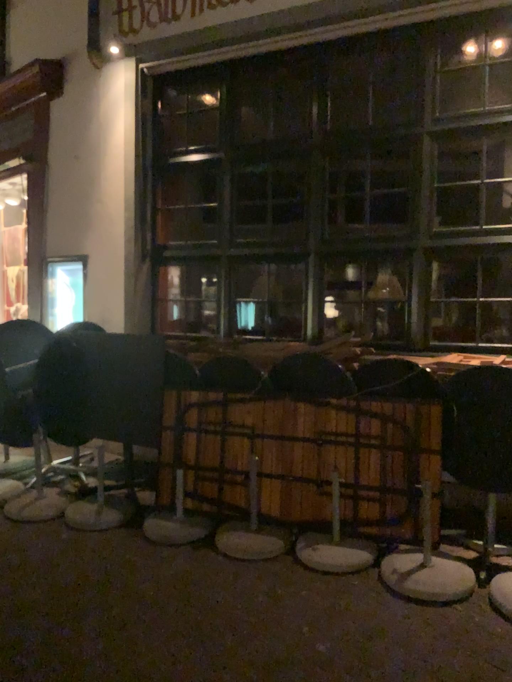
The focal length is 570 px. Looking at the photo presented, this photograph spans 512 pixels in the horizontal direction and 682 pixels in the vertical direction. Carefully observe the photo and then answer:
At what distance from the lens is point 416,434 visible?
3.19 meters

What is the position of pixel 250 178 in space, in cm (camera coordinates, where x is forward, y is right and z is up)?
(475, -4, 128)

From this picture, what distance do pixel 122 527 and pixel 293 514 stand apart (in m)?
1.08

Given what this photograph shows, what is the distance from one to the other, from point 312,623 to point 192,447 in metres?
1.43

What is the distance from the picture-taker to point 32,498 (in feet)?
12.9

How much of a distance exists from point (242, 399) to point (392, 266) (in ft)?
5.35

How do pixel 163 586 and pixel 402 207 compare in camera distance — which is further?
pixel 402 207

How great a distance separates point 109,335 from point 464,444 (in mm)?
2534

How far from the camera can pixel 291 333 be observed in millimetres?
4633

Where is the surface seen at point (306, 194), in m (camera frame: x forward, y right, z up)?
(4.54, 0.41, 1.10)

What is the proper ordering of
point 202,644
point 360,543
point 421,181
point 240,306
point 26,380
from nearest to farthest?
point 202,644, point 360,543, point 421,181, point 26,380, point 240,306

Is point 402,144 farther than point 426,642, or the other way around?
point 402,144

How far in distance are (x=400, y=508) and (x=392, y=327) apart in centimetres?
180

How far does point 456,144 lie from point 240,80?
74.2 inches

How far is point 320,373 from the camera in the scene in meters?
3.49

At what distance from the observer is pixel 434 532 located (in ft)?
10.3

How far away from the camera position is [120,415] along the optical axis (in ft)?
13.5

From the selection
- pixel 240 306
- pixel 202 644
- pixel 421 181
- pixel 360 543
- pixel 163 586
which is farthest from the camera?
pixel 240 306

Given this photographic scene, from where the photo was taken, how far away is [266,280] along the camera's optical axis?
4.73 metres

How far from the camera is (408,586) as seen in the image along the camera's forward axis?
2.78 metres

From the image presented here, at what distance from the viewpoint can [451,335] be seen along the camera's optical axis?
411 cm

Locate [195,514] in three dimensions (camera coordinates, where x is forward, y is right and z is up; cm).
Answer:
(359, -38, -113)

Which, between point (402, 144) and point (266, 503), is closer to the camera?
point (266, 503)
